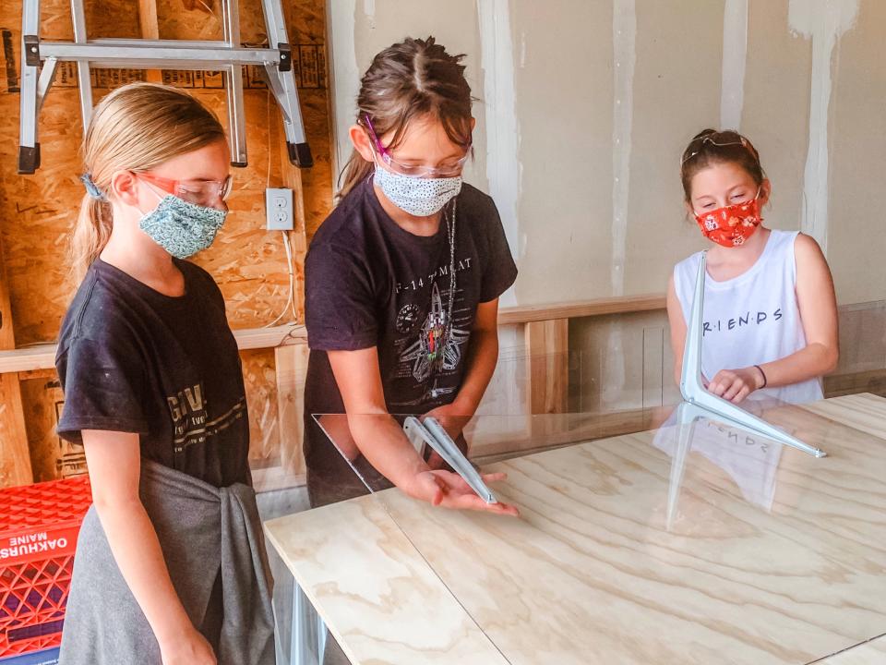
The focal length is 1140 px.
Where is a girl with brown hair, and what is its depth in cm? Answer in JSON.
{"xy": [404, 284], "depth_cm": 169.4}
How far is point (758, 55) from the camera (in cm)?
208.3
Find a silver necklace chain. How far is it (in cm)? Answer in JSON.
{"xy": [452, 284], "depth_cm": 175.1}
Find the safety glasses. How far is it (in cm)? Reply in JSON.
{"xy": [412, 168], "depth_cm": 162.4}
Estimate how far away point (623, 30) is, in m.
1.97
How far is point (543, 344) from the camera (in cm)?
201.4
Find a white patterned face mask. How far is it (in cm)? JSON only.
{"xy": [417, 191], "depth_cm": 163.7}
